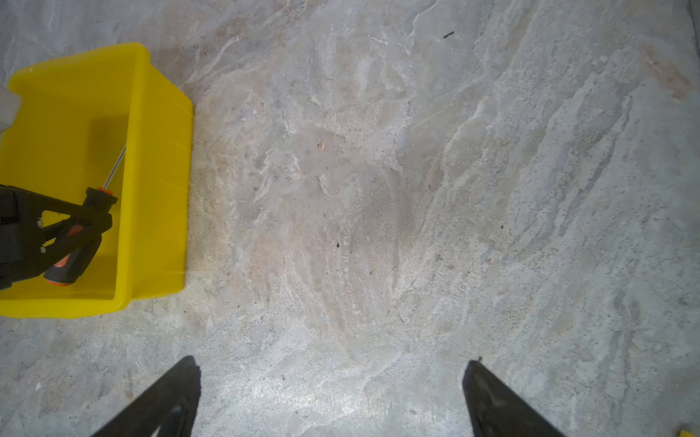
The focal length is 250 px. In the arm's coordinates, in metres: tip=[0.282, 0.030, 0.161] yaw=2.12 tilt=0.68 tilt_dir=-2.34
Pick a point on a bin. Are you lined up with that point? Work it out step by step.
Bin: at (100, 102)
Spot straight below the gripper: (367, 315)
Offset right in the image ≈ -0.310 m
Offset up in the image ≈ 0.232 m
Image right, in the arm's axes = (cos(yaw), sin(yaw)) = (cos(2.12), sin(2.12)) = (-0.522, 0.853)
Image up, in the arm's axes = (-sin(yaw), cos(yaw)) = (-0.853, -0.522)
Move = offset right * image right + offset up * image up = -0.310 * (-0.522, 0.853) + 0.232 * (-0.853, -0.522) = (-0.036, -0.386) m
Goal = tip + move = (0.282, 0.030) + (-0.036, -0.386) = (0.246, -0.356) m
Distance to move = sqrt((-0.036)^2 + (-0.386)^2) = 0.388 m
Lined up (within 0.02 m)? 0.388 >= 0.02, so no
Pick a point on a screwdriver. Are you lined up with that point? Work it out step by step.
Screwdriver: at (62, 275)
Spot straight below the gripper: (367, 315)
Offset right in the image ≈ -0.294 m
Offset up in the image ≈ 0.038 m
Image right, in the arm's axes = (cos(yaw), sin(yaw)) = (cos(2.12), sin(2.12)) = (-0.522, 0.853)
Image up, in the arm's axes = (-sin(yaw), cos(yaw)) = (-0.853, -0.522)
Move = offset right * image right + offset up * image up = -0.294 * (-0.522, 0.853) + 0.038 * (-0.853, -0.522) = (0.121, -0.271) m
Goal = tip + move = (0.282, 0.030) + (0.121, -0.271) = (0.403, -0.241) m
Distance to move = sqrt(0.121^2 + (-0.271)^2) = 0.297 m
Lined up (within 0.02 m)? 0.297 >= 0.02, so no
